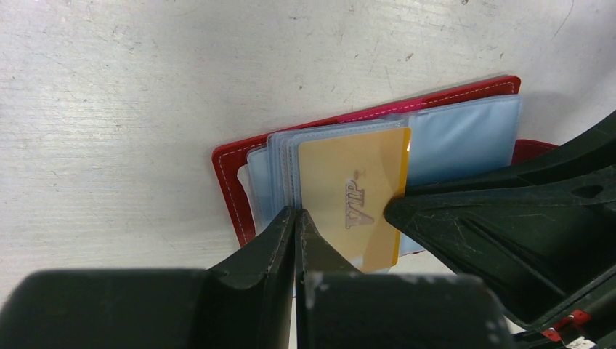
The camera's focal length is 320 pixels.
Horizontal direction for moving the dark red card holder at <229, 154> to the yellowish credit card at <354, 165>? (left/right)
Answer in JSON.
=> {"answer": "right"}
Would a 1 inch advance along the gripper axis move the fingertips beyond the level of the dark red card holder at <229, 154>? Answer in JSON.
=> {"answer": true}
